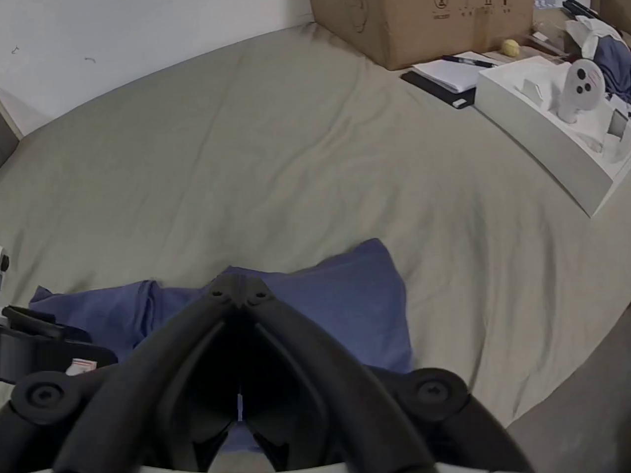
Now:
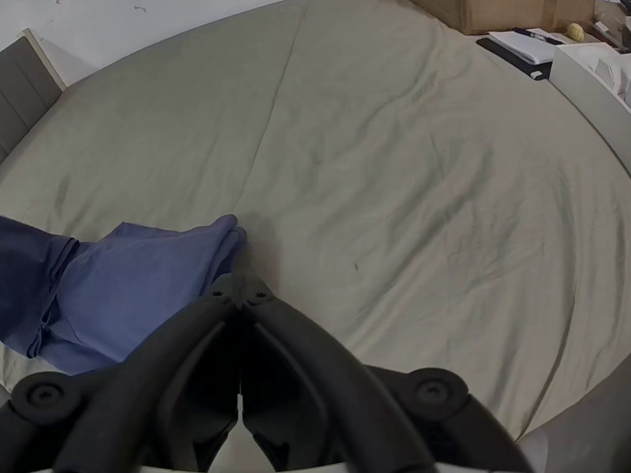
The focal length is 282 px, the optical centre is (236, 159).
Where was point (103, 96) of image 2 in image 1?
[56, 149]
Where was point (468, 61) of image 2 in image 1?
[387, 100]
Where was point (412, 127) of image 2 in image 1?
[320, 176]
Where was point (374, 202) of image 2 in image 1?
[275, 252]
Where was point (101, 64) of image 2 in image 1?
[56, 113]
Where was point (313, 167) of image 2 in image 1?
[225, 222]
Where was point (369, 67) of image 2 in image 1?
[289, 116]
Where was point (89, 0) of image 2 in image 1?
[42, 51]
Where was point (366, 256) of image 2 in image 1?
hidden
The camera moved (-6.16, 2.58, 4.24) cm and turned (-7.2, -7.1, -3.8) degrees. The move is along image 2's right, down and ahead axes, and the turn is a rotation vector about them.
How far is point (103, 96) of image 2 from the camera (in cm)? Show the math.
In image 1: (56, 149)
Lens distortion: too large to triangulate
Depth ≈ 80.5 cm
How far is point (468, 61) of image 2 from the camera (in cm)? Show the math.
In image 1: (387, 100)
Lens distortion: too large to triangulate
Depth ≈ 35.0 cm
